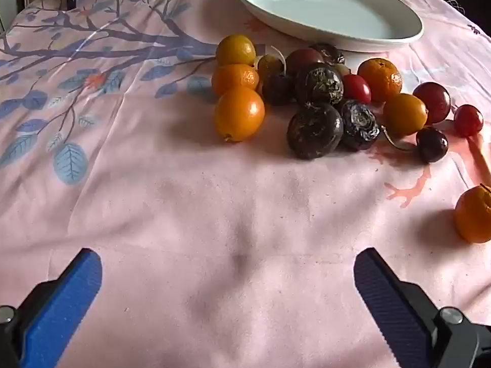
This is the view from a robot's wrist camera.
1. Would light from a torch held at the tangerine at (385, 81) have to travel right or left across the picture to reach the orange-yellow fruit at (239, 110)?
left
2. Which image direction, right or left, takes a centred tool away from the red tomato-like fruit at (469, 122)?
left
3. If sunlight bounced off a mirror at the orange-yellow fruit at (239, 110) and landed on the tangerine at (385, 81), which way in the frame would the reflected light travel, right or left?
right
